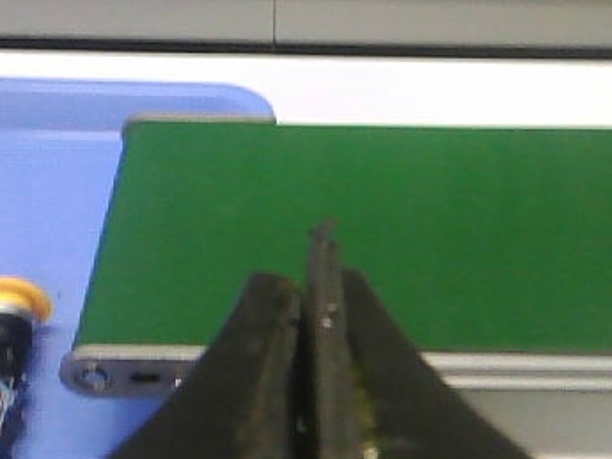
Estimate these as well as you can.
The camera depth at the point at [591, 307] is 14.5 inches.
The camera is separated from the point at [540, 121] by 22.3 inches.
The range from the camera to the point at [148, 6] is 23.3 inches.
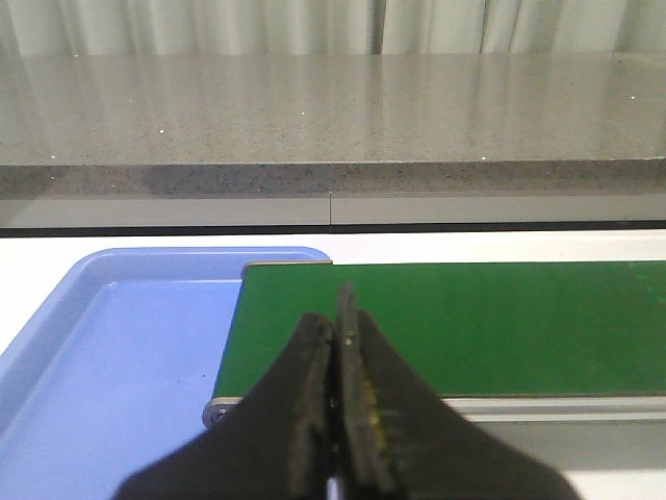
The camera depth at the point at [497, 375] is 13.1 inches.
The camera is separated from the point at [518, 200] by 23.8 inches.
The range from the camera to the point at [43, 254] is 23.0 inches.
